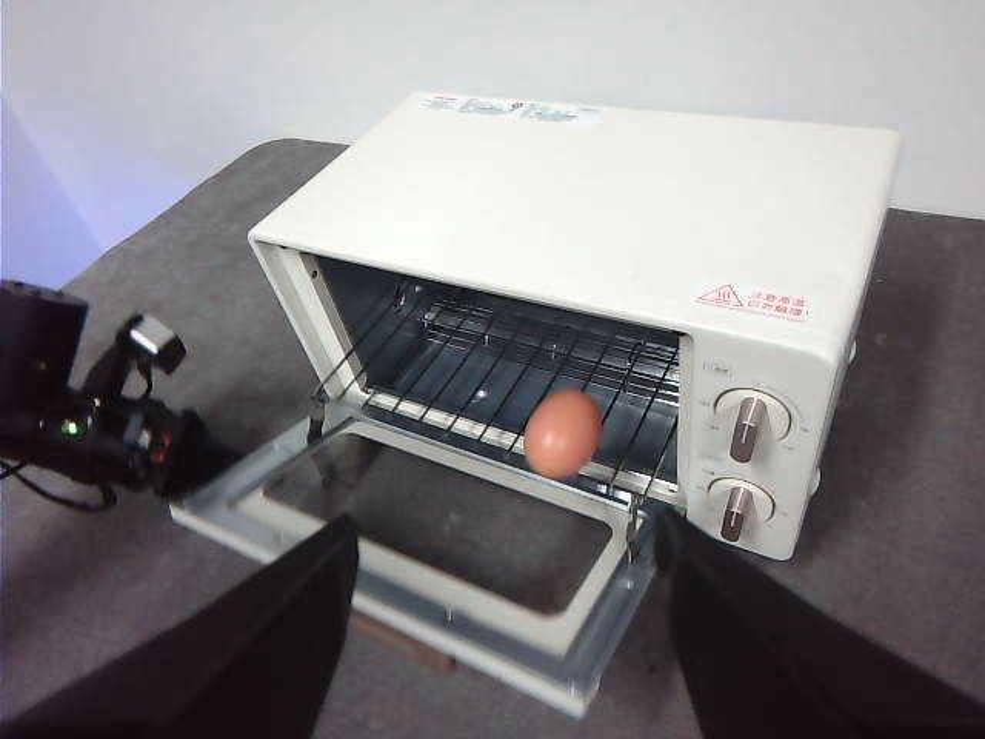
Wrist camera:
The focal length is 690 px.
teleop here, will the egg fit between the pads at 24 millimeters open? Nope.
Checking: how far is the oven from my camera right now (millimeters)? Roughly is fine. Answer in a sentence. The z-distance from the camera to the oven is 391 millimeters.
